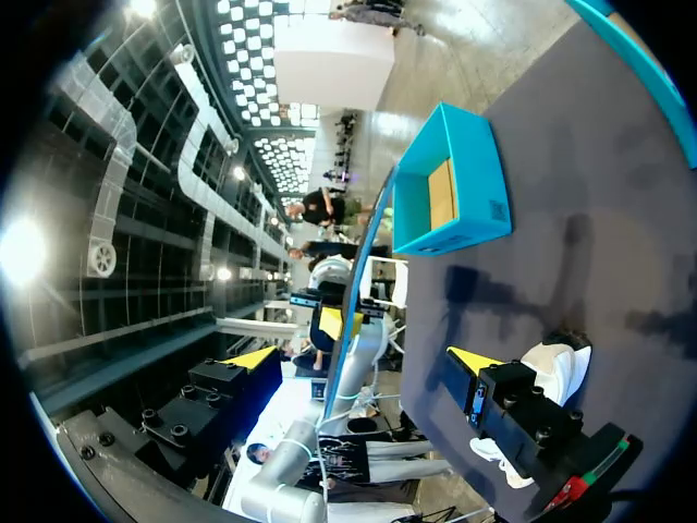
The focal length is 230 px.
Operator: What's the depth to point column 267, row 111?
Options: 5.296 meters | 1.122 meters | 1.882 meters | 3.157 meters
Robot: 5.296 meters
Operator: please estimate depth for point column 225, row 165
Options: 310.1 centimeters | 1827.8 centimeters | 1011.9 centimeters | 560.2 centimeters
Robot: 560.2 centimeters
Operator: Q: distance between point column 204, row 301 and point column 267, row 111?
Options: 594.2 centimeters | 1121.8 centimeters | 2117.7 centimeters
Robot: 594.2 centimeters
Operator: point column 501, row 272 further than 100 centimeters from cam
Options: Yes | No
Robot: No
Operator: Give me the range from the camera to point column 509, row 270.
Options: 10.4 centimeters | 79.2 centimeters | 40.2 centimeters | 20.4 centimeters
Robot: 40.2 centimeters
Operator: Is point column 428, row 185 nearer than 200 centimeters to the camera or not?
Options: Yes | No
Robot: Yes
